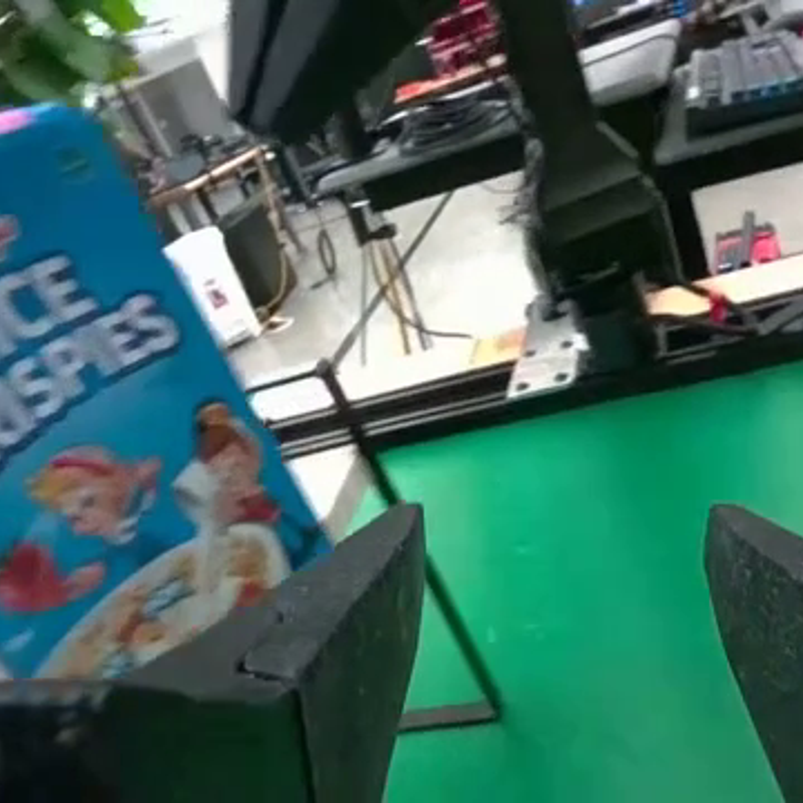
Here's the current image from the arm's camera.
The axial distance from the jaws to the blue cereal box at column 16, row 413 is twenty-six millimetres.
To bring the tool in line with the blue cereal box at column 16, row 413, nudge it left.
